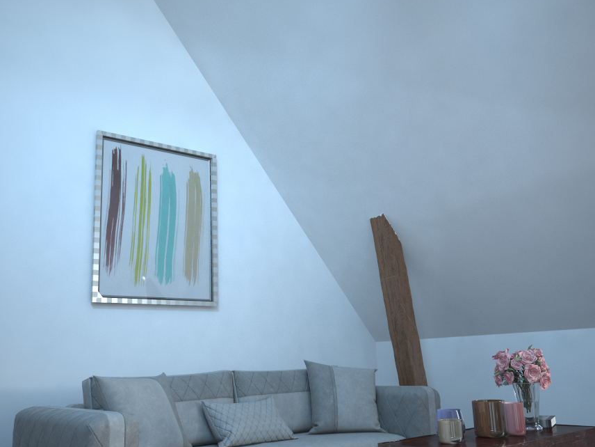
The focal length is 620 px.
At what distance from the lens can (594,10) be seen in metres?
3.09

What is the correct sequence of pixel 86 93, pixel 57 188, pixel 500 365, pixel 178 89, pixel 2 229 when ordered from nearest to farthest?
pixel 500 365 < pixel 2 229 < pixel 57 188 < pixel 86 93 < pixel 178 89

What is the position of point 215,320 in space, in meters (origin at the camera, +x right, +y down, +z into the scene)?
(-0.62, 0.72, 4.60)

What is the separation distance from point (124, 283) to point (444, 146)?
2322 millimetres

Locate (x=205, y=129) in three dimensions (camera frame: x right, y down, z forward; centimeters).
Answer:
(-73, -75, 488)

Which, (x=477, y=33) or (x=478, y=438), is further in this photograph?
(x=477, y=33)

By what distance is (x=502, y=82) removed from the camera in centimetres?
357

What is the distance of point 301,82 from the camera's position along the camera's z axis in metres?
4.42

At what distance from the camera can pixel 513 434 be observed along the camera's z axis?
242cm

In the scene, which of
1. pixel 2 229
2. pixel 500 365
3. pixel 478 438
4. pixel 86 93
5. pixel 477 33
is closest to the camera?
pixel 478 438

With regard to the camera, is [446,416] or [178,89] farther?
[178,89]

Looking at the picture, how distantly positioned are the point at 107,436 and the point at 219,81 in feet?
10.0

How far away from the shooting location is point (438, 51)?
145 inches

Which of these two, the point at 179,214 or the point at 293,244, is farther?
the point at 293,244

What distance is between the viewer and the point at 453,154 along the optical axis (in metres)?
4.04

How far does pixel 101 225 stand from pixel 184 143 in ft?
3.21

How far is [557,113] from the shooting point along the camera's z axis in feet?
11.5

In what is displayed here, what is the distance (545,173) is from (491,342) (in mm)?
1588

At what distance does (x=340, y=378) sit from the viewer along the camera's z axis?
4128 mm

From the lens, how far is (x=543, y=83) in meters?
3.44

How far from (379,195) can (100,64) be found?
224 centimetres

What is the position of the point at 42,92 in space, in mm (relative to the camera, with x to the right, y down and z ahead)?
(-1694, -866, 4078)

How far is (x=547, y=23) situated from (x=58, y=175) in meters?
3.08
